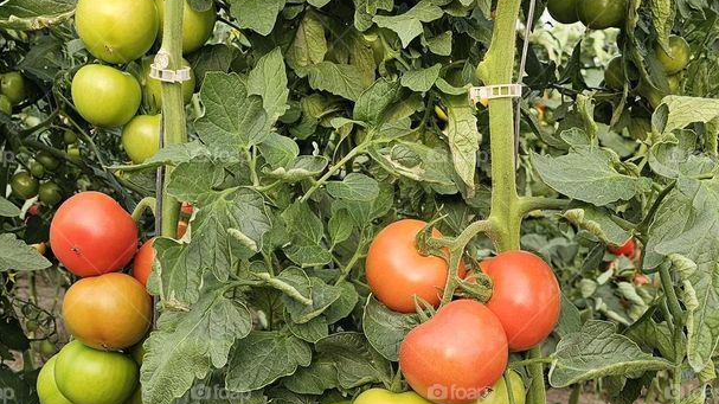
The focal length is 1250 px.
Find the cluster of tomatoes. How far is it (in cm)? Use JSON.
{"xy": [437, 371], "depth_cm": 81.5}
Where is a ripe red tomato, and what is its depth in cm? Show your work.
Location: (455, 352)
Edge pixels: (410, 384), (499, 321)
Span in the image = √((499 − 410)² + (384 − 321)²) = 109 px
True span ≈ 7.2 cm
Depth = focal length × true span / span in the image = 1250 × 7.2 / 109 = 82.6 cm
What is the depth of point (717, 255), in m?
0.801
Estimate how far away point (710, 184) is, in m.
0.812
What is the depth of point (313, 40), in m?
1.061
